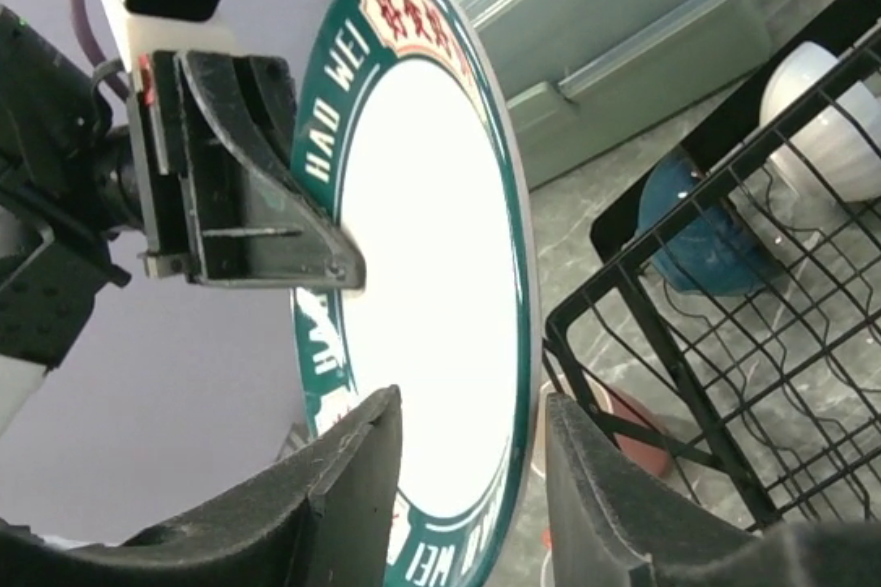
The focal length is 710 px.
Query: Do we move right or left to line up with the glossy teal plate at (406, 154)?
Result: Left.
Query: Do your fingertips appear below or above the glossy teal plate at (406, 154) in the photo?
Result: Below.
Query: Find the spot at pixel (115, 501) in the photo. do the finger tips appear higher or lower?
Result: Higher.
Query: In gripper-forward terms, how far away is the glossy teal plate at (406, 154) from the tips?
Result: 0.111 meters.
